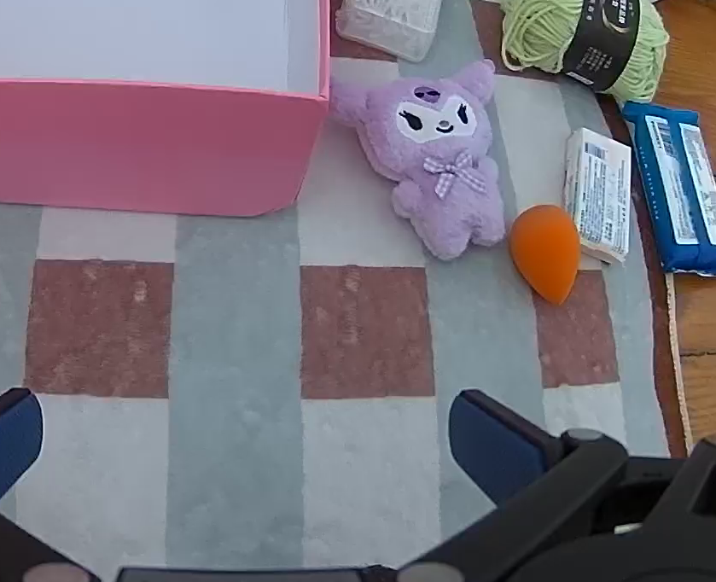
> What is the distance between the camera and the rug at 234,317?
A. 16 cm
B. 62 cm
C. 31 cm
C
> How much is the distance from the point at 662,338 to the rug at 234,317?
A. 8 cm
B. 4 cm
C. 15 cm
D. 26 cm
D
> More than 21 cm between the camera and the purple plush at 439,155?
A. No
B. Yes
B
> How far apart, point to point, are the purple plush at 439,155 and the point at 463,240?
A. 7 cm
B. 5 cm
B
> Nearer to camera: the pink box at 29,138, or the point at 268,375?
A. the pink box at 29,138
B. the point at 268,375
A
